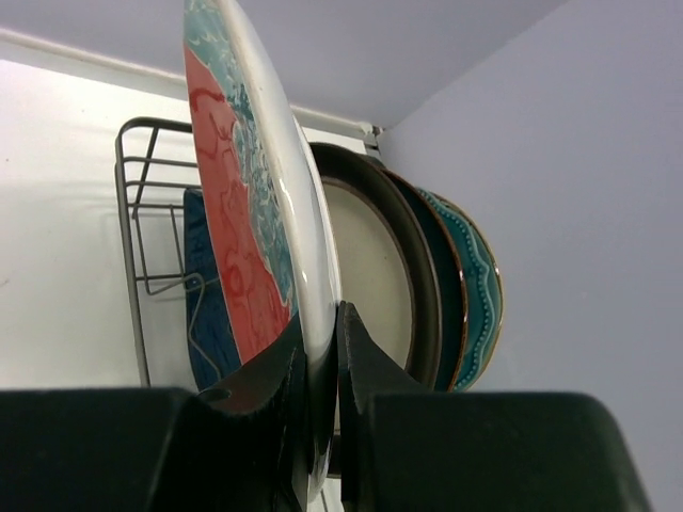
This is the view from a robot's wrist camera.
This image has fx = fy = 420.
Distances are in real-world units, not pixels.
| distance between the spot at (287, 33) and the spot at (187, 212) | 22.0 cm |
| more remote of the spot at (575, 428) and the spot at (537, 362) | The spot at (537, 362) |
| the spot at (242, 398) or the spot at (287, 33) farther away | The spot at (287, 33) |
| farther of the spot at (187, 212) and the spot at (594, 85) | The spot at (594, 85) |
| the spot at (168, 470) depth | 3.6 cm |
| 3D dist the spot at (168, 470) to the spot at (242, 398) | 3.5 cm |
